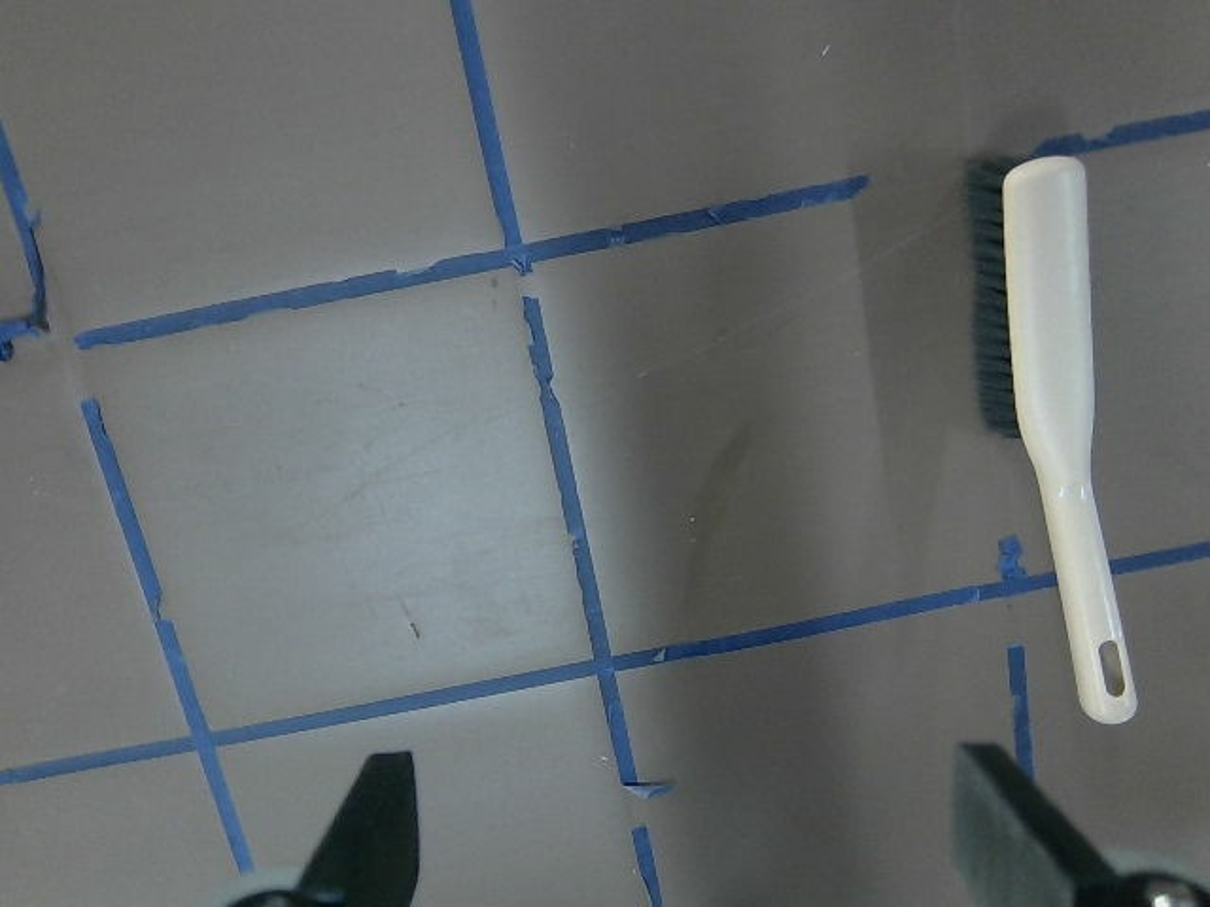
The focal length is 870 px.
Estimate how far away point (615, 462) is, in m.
0.49
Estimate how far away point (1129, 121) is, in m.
0.45
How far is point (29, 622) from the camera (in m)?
0.50
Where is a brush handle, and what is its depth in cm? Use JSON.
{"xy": [1044, 189], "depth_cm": 40.9}
